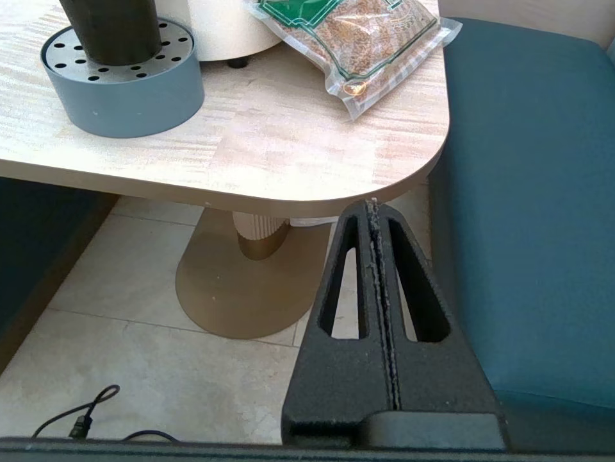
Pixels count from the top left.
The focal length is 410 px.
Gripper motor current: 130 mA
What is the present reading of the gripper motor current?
It is 130 mA.
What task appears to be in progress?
The gripper is positioned near a table with several items on it, possibly in order to handle one of them, although the exact task is not clear.
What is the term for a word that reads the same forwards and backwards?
Such a word is called a palindrome.
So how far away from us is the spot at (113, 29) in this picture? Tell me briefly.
The camera is 31.0cm from the spot at (113, 29).
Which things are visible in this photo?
The photo shows a pale wooden table, a plastic package, a round blue-grey item with holes in its top, a dark object resting on it, a white object, teal seating, a tiled floor, a black cable and a black gripper.
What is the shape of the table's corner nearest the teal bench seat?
The corner of the table is rounded.
